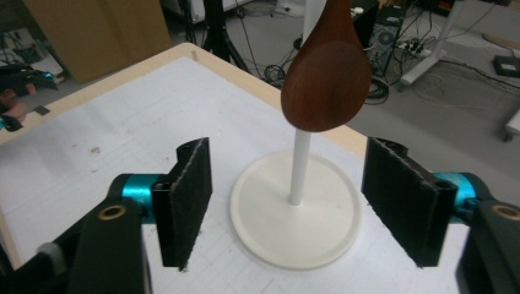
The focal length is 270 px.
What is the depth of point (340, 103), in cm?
22.0
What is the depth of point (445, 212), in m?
0.066
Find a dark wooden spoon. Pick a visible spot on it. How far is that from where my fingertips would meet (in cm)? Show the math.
Where the fingertips would meet: pixel (280, 167), depth ≈ 11.2 cm
Dark wooden spoon: pixel (329, 74), depth ≈ 19.7 cm
Ahead = object depth − fingertip depth = 19.7 − 11.2 = 8.5 cm
Right of the fingertips ≈ 4.3 cm
Down from the fingertips ≈ -6.3 cm
Total distance = √(ahead² + right² + down²) = √(8.5² + 4.3² + (-6.3)²) = 11.4 cm
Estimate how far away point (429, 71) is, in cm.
175.5
